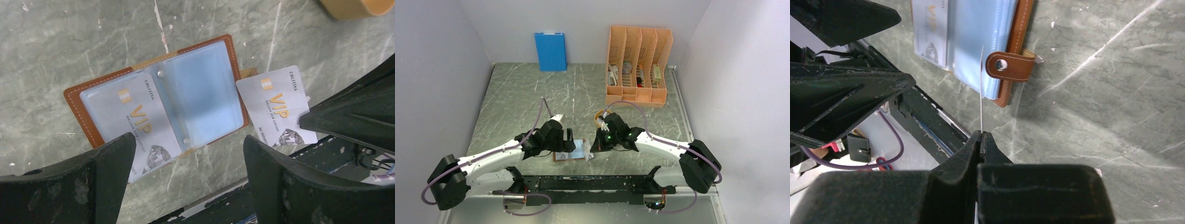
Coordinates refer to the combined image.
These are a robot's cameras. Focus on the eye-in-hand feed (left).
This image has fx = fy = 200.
How far ahead, along the approach direction, is the card near column 135, row 121 from the gripper fingers? [millimeters] Answer: 25 millimeters more.
whats the distance to the open holder near column 204, row 84 from the gripper fingers
[millimeters] Answer: roughly 66 millimeters
Tell me the sideways distance I'd have to cover to line up with the card near column 135, row 121. [millimeters] Answer: My estimate is 49 millimeters left.
